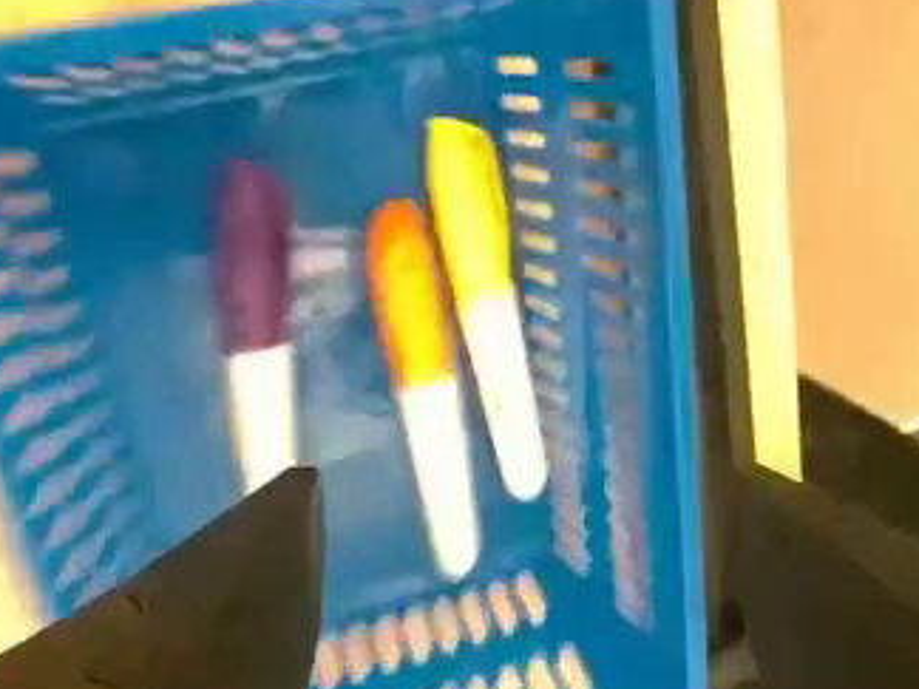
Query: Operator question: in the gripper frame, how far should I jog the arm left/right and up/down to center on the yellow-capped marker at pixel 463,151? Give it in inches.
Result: Move 0.2 in left and 1.0 in up.
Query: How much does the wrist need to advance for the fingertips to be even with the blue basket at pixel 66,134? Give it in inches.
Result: 2.9 in forward.
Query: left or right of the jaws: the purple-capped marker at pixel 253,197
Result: That's left.
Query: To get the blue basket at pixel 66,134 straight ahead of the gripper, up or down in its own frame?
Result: Move up.
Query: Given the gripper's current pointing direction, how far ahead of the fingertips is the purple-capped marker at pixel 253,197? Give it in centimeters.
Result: About 7.8 cm along the axis.
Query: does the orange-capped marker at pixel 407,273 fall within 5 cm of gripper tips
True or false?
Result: false
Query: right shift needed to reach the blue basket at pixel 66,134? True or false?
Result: false
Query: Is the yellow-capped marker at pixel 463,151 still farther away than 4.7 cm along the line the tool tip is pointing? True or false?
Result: true
